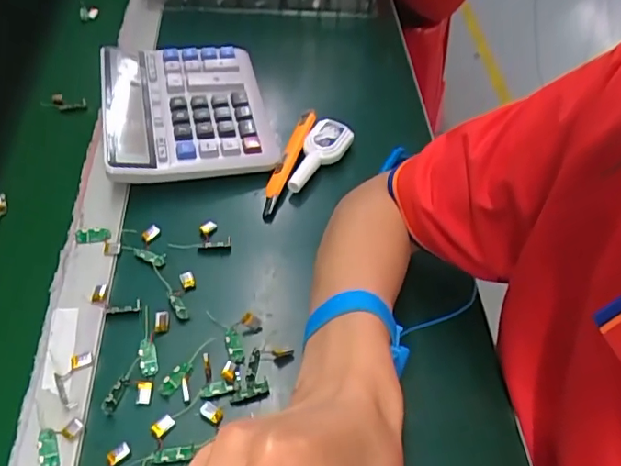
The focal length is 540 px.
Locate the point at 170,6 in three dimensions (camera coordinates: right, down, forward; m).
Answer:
(-0.180, -0.290, 0.689)

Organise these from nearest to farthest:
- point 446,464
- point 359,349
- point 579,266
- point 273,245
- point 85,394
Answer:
point 359,349, point 579,266, point 446,464, point 85,394, point 273,245

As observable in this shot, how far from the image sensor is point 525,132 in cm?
29.9

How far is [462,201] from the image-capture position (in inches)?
12.92

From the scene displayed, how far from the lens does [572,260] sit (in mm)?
290

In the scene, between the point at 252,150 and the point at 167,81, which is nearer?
the point at 252,150

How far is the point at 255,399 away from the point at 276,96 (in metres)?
0.43

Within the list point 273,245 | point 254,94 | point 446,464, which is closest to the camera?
point 446,464

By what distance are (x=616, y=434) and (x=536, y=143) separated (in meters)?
0.17

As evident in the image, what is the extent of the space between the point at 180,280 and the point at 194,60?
25.2 centimetres

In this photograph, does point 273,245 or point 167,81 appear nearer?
point 273,245

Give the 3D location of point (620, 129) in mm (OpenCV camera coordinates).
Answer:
(144, -48, 250)

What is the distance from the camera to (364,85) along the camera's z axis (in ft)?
2.59

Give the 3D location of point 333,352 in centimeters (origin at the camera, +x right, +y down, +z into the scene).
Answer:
(1.1, 5.8, 26.1)

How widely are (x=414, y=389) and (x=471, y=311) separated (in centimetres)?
7.4

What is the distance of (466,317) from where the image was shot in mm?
385

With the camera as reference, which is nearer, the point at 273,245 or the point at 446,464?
the point at 446,464

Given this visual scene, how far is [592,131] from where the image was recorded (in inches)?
10.24

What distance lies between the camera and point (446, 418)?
35.9 centimetres

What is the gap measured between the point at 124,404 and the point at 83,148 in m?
0.36

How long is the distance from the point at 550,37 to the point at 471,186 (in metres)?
1.28

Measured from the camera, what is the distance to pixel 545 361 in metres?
0.34

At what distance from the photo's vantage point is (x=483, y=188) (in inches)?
12.46
